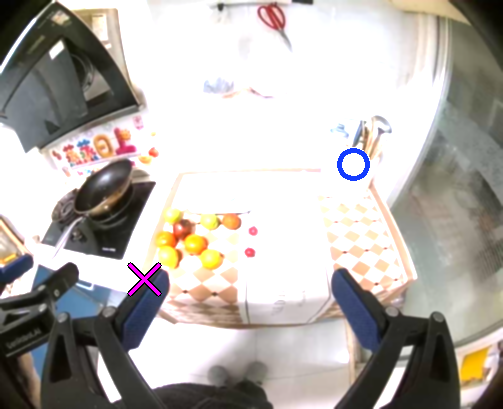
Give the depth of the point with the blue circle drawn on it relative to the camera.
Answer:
547 mm from the camera.
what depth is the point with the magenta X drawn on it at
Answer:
Around 495 mm.
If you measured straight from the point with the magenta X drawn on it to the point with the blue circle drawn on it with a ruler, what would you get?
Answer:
About 736 mm, straight-line.
